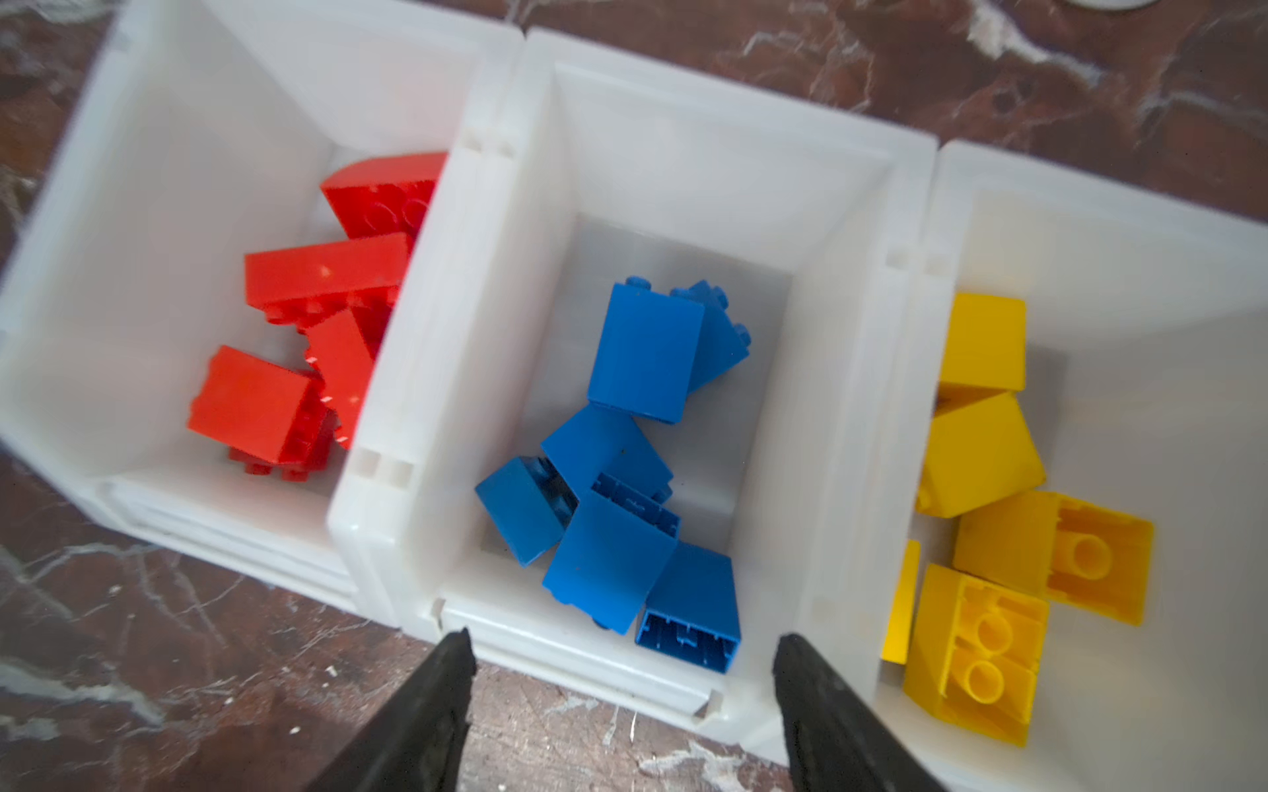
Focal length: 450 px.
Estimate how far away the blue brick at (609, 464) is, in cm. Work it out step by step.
Physical size ≈ 3.1 cm
Edges: (574, 491), (646, 438)
Apparent size = √((646 − 574)² + (491 − 438)²) = 89 px
Depth = focal length × physical size ÷ apparent size = 450 × 3.1 ÷ 89 = 15.7 cm
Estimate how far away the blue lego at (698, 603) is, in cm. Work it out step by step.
Physical size ≈ 3.8 cm
Edges: (679, 659), (716, 553)
Apparent size = √((716 − 679)² + (659 − 553)²) = 112 px
Depth = focal length × physical size ÷ apparent size = 450 × 3.8 ÷ 112 = 15.3 cm
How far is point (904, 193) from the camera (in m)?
0.12
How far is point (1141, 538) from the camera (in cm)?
14.3
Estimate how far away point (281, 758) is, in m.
0.18
